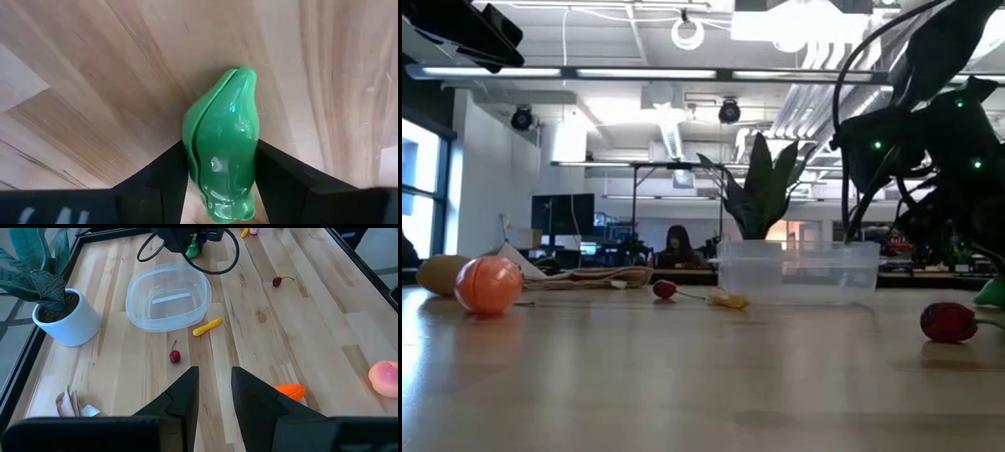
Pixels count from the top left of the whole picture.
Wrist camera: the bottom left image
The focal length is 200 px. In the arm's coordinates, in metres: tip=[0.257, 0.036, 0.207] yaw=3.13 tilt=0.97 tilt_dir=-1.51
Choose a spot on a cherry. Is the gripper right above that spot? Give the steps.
Cherry: pixel (175, 356)
Where the gripper would land: (226, 444)
Error right in the picture: about -0.081 m
Error up in the picture: about 0.143 m
Picture right, in the arm's axes = (cos(yaw), sin(yaw)) = (cos(3.13), sin(3.13)) = (-1.000, 0.012)
Picture up, in the arm's axes = (-sin(yaw), cos(yaw)) = (-0.012, -1.000)
Move = error right * picture right + error up * picture up = -0.081 * (-1.000, 0.012) + 0.143 * (-0.012, -1.000) = (0.079, -0.144) m
Target = tip + move = (0.257, 0.036) + (0.079, -0.144) = (0.336, -0.108) m
Length of the move = sqrt(0.079^2 + (-0.144)^2) = 0.164 m
Lined up (within 0.02 m)? 0.164 >= 0.02, so no
